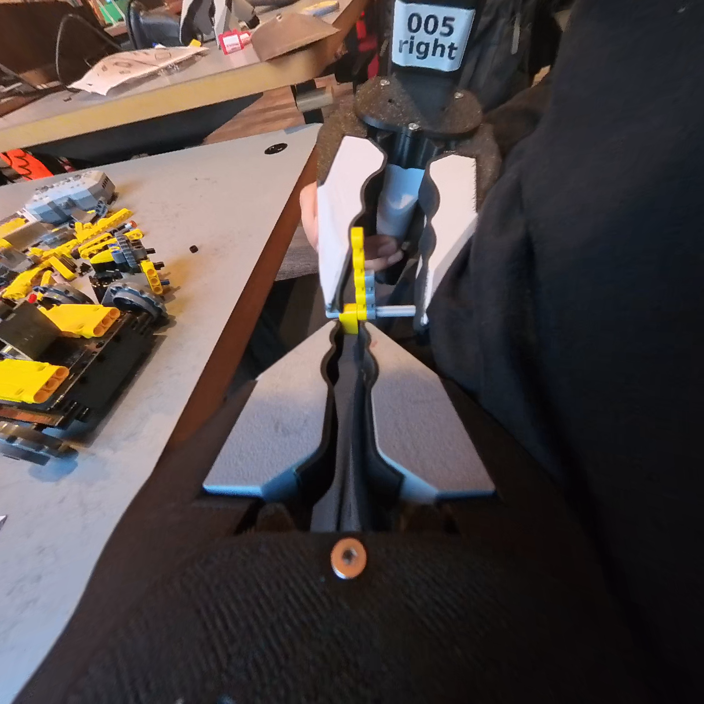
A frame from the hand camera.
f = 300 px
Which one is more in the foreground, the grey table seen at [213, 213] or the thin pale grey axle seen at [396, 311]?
The thin pale grey axle is in front.
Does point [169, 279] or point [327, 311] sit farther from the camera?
It would be point [169, 279].
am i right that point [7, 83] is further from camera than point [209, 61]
Yes.
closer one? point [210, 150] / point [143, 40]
Should be point [210, 150].
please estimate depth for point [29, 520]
Maybe 6.5in.
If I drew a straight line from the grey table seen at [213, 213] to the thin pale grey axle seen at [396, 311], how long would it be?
roughly 12.5in
